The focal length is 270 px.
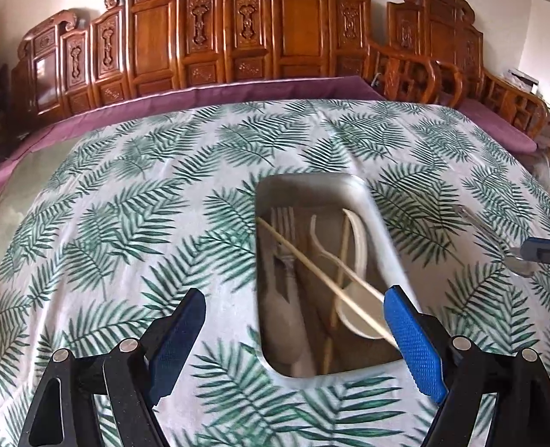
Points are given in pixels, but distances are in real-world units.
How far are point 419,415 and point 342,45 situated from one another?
1.350m

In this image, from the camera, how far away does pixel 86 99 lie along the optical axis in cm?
101.0

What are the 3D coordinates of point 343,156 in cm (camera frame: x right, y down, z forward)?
(11.0, -10.9, 41.0)

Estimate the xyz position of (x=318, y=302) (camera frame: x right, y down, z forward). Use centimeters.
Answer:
(3.9, 7.2, 22.9)

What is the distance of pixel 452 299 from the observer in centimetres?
22.8

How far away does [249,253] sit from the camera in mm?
282

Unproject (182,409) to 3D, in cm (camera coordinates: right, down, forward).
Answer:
(-7.9, 15.2, 16.9)

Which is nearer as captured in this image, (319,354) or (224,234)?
(319,354)

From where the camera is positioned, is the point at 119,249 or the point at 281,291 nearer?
the point at 281,291

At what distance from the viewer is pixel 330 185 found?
0.297 meters

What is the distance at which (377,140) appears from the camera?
17.94 inches

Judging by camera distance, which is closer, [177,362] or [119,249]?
[177,362]

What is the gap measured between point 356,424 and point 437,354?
150 millimetres

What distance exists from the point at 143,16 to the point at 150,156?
1.030m

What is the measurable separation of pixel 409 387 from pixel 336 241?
0.172 metres

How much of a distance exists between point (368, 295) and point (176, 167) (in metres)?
0.339

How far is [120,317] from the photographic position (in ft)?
0.739

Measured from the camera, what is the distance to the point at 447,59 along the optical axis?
103.6 centimetres

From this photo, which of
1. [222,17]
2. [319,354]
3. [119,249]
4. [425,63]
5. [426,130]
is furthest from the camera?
[222,17]

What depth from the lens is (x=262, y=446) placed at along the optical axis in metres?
0.150

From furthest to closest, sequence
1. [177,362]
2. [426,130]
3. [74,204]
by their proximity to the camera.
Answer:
1. [426,130]
2. [74,204]
3. [177,362]

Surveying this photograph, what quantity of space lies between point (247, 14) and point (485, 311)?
1.313 meters

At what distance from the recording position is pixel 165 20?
88.1 centimetres
